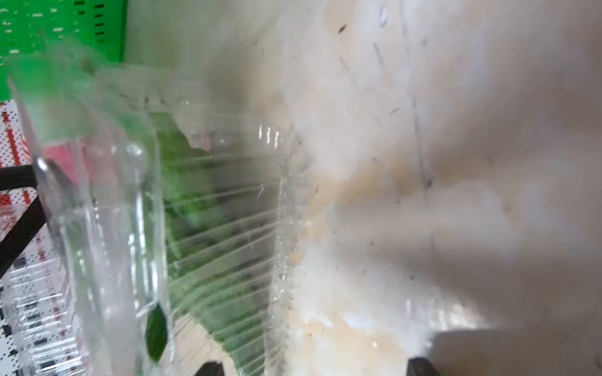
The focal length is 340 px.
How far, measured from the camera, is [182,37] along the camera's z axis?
0.647 ft

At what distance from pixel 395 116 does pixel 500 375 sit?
68 mm

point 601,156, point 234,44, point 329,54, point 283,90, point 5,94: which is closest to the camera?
point 601,156

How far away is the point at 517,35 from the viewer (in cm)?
6.8

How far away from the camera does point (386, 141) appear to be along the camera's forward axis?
9.7 cm

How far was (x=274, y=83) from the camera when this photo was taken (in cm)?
13.4

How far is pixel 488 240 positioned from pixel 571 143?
0.086 ft

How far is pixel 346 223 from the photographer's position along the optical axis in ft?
0.383

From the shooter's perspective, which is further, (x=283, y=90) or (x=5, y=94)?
(x=5, y=94)

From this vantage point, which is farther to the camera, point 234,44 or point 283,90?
point 234,44

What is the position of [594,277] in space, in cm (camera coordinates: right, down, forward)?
(5.8, 1.7, 6.5)

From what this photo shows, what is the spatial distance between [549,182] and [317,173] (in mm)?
71

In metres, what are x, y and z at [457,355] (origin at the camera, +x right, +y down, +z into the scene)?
(0.043, 0.043, 0.091)

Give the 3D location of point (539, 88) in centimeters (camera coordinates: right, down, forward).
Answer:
(4.7, -1.8, 6.6)

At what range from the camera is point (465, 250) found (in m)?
0.085

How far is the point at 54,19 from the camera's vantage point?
22.5cm

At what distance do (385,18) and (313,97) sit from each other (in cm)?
3.5

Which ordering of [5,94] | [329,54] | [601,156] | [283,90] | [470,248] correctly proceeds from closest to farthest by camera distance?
[601,156]
[470,248]
[329,54]
[283,90]
[5,94]

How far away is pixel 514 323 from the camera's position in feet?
0.256

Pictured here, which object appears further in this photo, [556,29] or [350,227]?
[350,227]

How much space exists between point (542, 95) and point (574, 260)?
32 mm

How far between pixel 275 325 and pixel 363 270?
0.234ft

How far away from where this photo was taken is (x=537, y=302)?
0.074 meters
